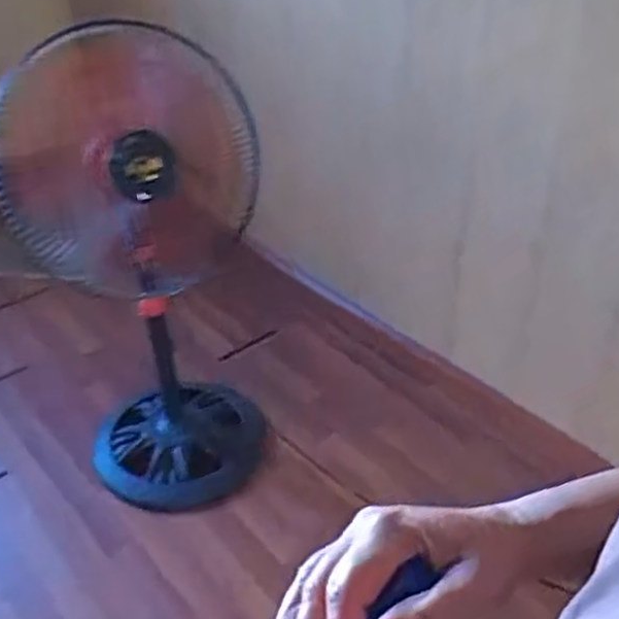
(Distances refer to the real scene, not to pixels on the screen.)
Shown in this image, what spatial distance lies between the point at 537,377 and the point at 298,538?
727mm

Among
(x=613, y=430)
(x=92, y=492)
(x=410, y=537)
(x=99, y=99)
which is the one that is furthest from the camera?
(x=613, y=430)

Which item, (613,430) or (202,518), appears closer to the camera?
(202,518)

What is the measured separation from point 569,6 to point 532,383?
90.2 centimetres

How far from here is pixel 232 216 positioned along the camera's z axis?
6.307 ft

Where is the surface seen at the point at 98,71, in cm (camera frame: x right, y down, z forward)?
(-33.3, -37.5, 122.9)

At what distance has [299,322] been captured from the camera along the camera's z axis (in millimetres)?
2169

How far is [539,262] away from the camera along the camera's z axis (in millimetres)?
1716

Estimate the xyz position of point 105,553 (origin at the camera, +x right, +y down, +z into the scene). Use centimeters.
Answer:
(-43.0, 51.5, 161.6)

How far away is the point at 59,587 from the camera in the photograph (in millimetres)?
1554

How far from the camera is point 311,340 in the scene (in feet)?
6.893

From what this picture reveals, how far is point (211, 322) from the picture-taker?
6.832 feet

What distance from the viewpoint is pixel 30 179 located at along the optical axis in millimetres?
1538

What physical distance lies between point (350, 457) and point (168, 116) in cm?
94.9

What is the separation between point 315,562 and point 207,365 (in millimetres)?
1711

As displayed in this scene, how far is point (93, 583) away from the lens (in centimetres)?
156.3

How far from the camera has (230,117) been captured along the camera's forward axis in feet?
5.434

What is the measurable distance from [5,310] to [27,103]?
4.038 feet

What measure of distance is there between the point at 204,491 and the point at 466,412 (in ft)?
2.276

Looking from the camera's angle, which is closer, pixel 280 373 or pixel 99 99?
pixel 99 99

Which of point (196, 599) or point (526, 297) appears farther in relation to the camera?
point (526, 297)

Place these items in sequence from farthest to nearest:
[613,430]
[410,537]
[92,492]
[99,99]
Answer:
[613,430] → [92,492] → [99,99] → [410,537]

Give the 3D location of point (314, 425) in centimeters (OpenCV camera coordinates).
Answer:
(1.3, 29.3, 193.4)
